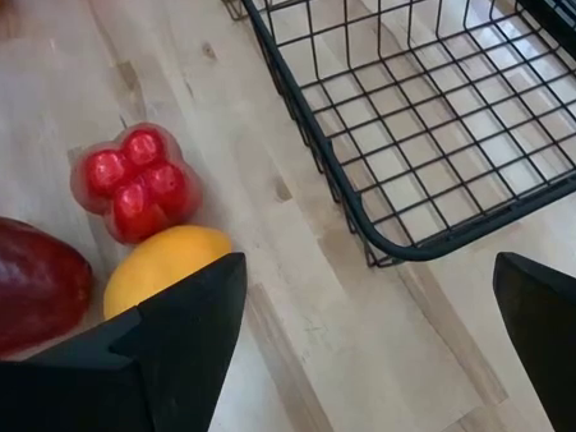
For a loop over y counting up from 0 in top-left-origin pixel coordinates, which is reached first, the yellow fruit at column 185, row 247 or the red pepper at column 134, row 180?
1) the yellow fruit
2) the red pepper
2

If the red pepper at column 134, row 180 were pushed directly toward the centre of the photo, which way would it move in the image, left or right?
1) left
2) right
2

